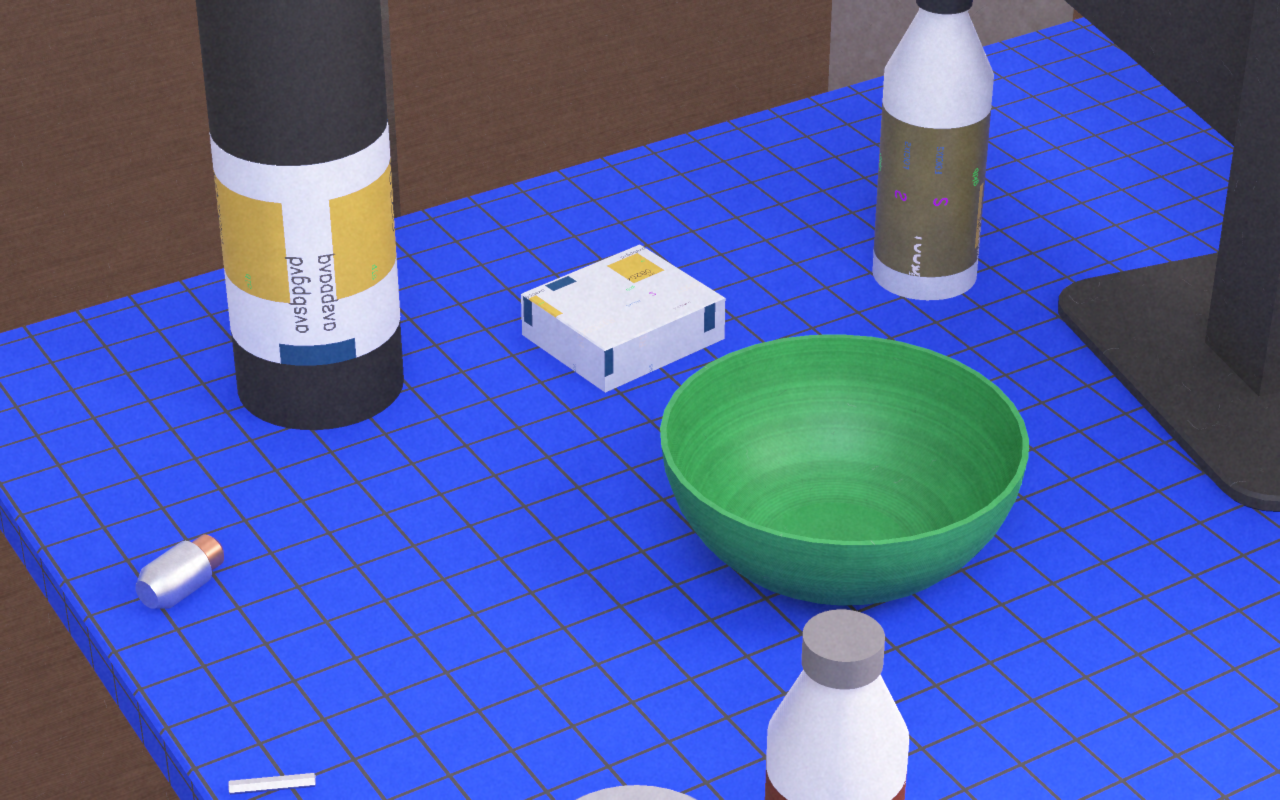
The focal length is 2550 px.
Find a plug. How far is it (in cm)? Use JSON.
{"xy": [179, 572], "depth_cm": 118.4}
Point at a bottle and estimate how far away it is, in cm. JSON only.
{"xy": [838, 719], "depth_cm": 92.9}
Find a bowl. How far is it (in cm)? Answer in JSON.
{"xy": [843, 465], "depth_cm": 126.7}
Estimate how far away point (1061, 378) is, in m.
1.354
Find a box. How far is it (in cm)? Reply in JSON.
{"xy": [623, 317], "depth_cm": 135.3}
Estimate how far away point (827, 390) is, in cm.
126.9
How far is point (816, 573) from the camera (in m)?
1.135
